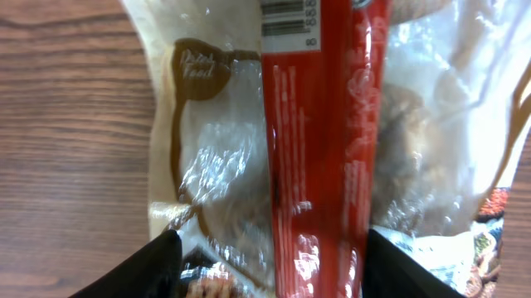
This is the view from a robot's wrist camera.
**How far sideways must you move the gripper to be aligned with the red packet seen at (321,112)? Report lengths in centimetres. Return JSON. Count right as positive.**
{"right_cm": 1.5}

